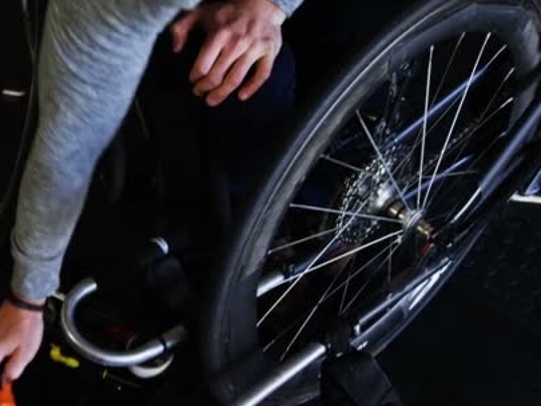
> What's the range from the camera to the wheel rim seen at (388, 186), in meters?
1.45 m
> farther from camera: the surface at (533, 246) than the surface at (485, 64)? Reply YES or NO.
YES
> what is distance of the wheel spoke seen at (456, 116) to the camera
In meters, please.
1.49 m
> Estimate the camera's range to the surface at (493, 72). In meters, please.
1.49 m
